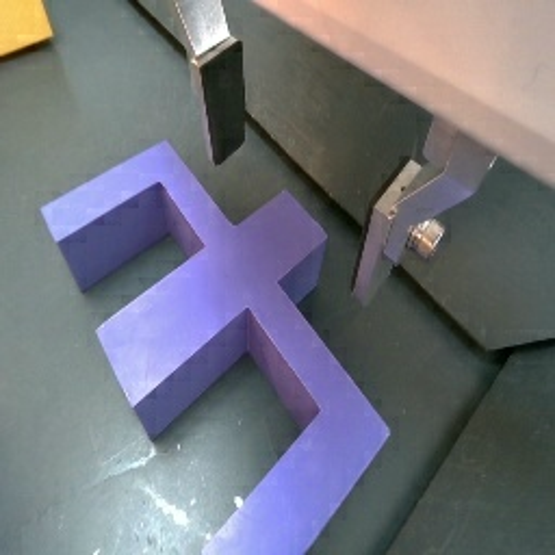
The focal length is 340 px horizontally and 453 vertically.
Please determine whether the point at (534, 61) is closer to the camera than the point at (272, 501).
Yes

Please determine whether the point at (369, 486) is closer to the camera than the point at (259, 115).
Yes

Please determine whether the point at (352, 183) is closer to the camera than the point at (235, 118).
No

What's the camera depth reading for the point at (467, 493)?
~12.3 cm

